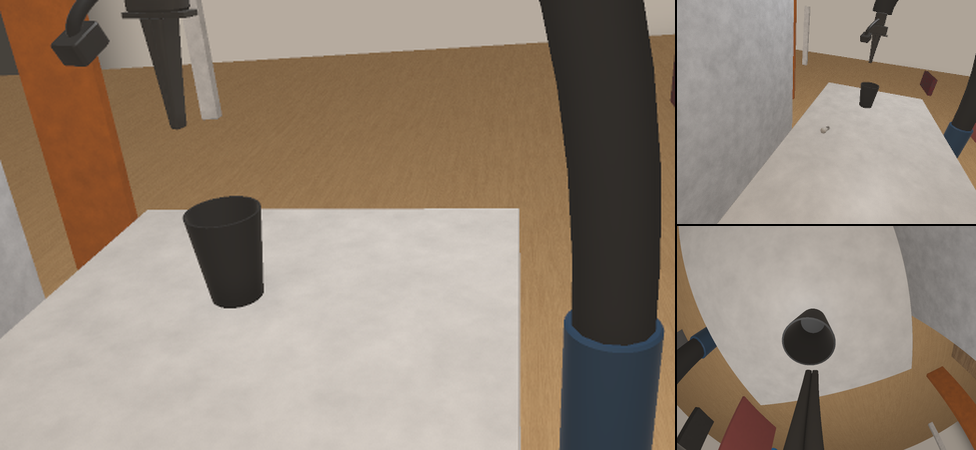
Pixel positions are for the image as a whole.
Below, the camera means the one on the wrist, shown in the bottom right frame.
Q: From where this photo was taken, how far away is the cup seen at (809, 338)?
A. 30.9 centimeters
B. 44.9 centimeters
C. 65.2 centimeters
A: A
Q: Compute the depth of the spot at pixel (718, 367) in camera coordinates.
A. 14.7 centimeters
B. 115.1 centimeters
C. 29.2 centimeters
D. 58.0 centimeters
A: B
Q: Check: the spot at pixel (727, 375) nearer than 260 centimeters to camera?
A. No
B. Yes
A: B
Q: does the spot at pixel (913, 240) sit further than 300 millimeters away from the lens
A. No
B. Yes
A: B
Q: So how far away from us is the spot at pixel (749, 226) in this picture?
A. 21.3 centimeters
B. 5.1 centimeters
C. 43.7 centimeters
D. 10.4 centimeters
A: A
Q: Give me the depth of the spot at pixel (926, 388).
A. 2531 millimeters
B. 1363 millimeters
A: B
